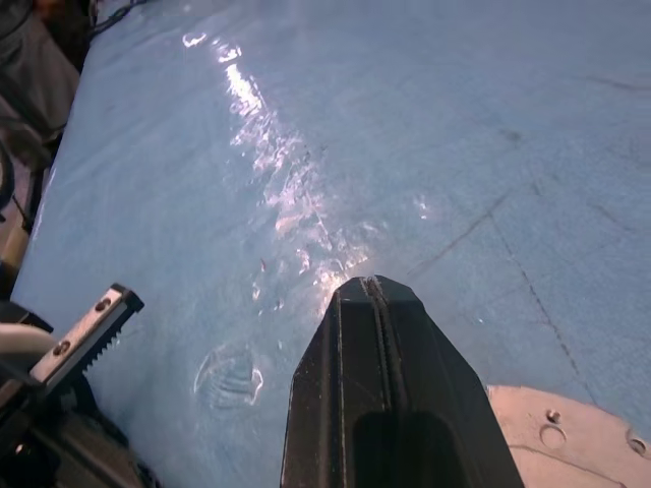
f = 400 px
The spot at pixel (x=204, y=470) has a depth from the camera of 154mm.
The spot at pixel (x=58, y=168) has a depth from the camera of 360mm.
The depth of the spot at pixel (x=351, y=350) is 70mm.
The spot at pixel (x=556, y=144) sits 206mm from the camera.
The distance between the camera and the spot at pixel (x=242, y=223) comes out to 238mm.
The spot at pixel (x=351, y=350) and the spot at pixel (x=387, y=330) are 8mm apart.
